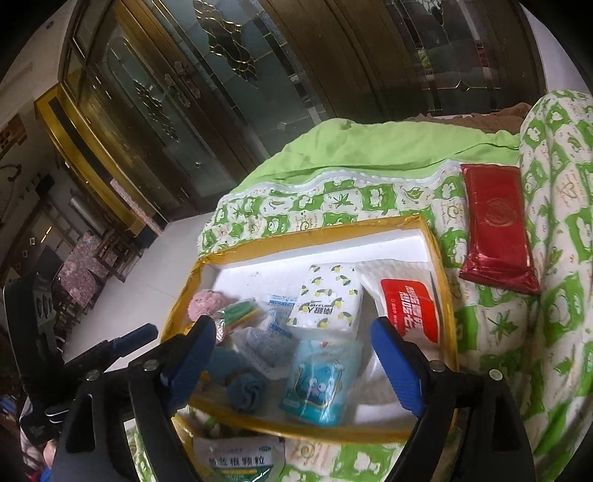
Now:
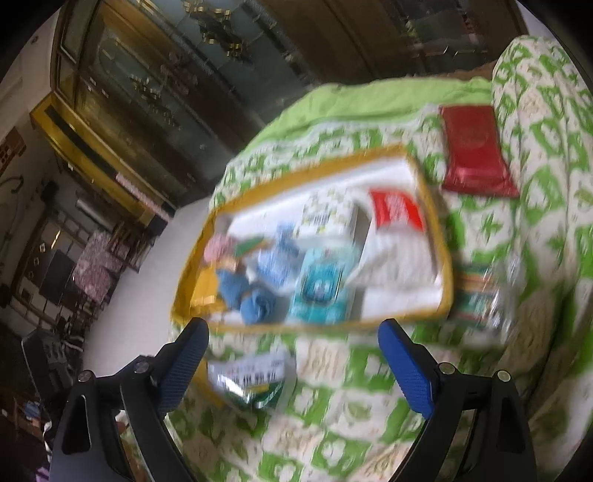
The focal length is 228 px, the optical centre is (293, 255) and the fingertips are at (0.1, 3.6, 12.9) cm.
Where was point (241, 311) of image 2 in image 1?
[229, 391]
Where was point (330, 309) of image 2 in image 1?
[325, 411]
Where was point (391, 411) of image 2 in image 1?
out of view
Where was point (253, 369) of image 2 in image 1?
[240, 452]
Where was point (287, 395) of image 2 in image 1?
[274, 476]
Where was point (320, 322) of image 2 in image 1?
[313, 422]
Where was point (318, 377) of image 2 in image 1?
[307, 464]
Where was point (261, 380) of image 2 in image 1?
[248, 464]
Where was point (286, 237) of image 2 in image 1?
[281, 318]
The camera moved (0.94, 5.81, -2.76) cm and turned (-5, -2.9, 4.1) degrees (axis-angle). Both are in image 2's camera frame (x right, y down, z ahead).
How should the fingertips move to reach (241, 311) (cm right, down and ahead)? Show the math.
Same point in image 1: (229, 391)
Lens distortion: too large to triangulate
Depth ≈ 21.7 cm
Right of the camera ≈ -5.1 cm
Down from the camera ≈ 5.5 cm
From the fingertips = (right, down, depth) − fingertips = (-5.1, 5.5, 21.7) − (0.1, 3.6, 12.9) = (-5.2, 1.9, 8.8) cm
If I closed now, would that point be between the fingertips? no
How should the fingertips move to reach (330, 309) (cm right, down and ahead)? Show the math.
Same point in image 1: (325, 411)
Lens distortion: too large to triangulate
Depth ≈ 17.4 cm
Right of the camera = (x − centre x) × depth / focal length = (330 − 293) × 17.4 / 228 = 2.8 cm
Down from the camera = (y − centre y) × depth / focal length = (309 − 255) × 17.4 / 228 = 4.1 cm
From the fingertips = (right, down, depth) − fingertips = (2.8, 4.1, 17.4) − (0.1, 3.6, 12.9) = (2.7, 0.5, 4.5) cm
If I closed now, would that point be between the fingertips? no
